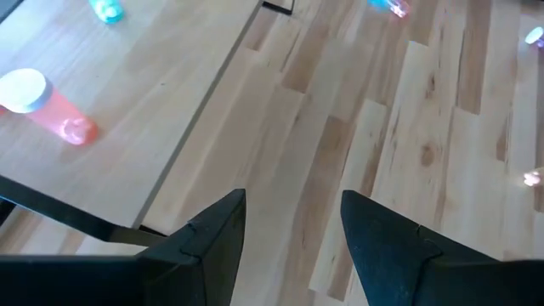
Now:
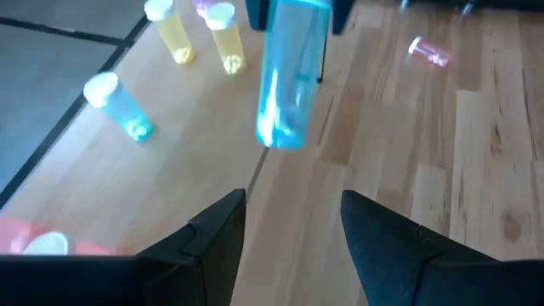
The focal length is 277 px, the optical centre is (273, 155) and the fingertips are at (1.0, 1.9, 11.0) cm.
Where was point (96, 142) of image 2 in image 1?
[59, 18]
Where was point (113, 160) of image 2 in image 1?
[80, 36]
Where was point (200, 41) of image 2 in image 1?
out of view
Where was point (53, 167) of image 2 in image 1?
[9, 36]
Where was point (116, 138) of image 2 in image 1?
[83, 17]
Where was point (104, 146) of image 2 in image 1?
[68, 23]
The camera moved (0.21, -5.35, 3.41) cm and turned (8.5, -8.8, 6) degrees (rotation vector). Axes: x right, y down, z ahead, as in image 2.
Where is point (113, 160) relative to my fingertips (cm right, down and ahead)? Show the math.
In image 1: (80, 36)
Lens distortion: small
With the camera's turn undone = (80, 36) rotated by (-8.5, 8.8, -6) degrees = (136, 106)
Shift in y = 106 - 160 = -54 px
Pixels from centre = 106 - 155 = -49 px
Depth = (focal length * move down - pixels from centre * move ahead) / shift = (277 * (-5.35) - (-49) * 3.41) / (-54) = (-1481.95 - (-167.09)) / (-54) = -1314.86 / (-54) = 24.3 cm
Right of the camera: about -14.2 cm
Down from the camera: about 0.4 cm
From the fingertips = (right, down, depth) - fingertips = (-14.2, 0.4, 24.3) - (1.0, 1.9, 11.0) = (-15.2, -1.5, 13.3) cm
Between the fingers? no
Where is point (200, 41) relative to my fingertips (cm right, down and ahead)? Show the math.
In image 1: out of view, so can't triangulate
Depth by eye: about 30.5 cm
Right of the camera: about -8.2 cm
Down from the camera: about -12.7 cm
From the fingertips = (right, down, depth) - fingertips = (-8.2, -12.7, 30.5) - (1.0, 1.9, 11.0) = (-9.2, -14.6, 19.5) cm
Between the fingers? no
